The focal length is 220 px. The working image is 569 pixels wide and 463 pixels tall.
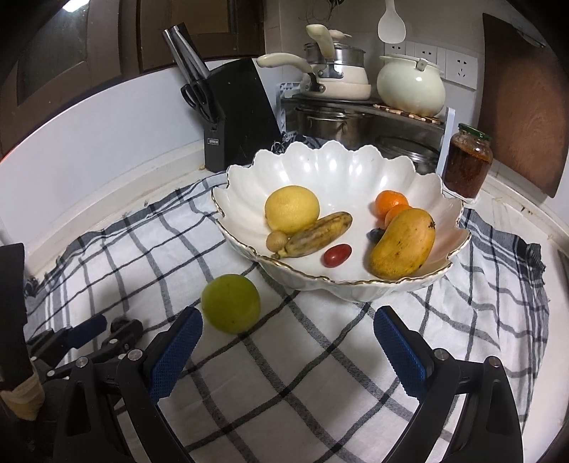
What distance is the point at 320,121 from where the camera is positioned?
42.4 cm

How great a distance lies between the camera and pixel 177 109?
0.354 meters

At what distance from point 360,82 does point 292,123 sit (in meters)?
0.201

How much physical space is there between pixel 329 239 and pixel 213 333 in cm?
14.5

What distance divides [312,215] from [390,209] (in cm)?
9.2

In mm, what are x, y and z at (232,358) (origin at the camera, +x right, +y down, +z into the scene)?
(-45, 92, 157)

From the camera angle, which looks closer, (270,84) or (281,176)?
(281,176)

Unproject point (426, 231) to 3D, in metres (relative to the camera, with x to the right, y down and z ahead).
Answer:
(0.123, -0.012, 0.167)

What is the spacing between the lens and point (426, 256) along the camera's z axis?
0.559ft

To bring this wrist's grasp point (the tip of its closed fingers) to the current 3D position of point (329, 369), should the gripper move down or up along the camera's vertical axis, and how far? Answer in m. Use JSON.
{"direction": "down", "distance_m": 0.060}

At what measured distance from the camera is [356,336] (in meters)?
0.168

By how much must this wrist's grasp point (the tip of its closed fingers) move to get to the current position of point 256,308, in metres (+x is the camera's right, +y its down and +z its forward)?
(-0.025, 0.013, 0.035)

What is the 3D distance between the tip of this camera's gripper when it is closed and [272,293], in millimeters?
78

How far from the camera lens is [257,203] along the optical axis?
0.913ft

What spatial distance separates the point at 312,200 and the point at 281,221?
0.135 feet

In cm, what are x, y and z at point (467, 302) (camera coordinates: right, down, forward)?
(19.6, 6.3, 17.3)

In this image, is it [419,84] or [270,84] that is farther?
[270,84]

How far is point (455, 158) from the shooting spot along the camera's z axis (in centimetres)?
31.5

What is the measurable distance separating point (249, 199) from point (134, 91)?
33.9 cm

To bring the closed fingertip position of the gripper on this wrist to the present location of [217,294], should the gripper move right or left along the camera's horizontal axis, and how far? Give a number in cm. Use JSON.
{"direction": "left", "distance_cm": 5.3}

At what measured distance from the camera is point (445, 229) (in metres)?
0.198

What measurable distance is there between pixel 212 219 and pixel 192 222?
0.103 ft

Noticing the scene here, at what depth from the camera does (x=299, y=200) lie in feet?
0.732

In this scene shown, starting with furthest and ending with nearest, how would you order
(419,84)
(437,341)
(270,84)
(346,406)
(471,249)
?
(270,84) > (419,84) > (471,249) > (437,341) > (346,406)

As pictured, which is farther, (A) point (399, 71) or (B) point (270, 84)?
(B) point (270, 84)

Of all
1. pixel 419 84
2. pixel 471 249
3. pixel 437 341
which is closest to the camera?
pixel 437 341

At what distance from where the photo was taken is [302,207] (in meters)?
0.223
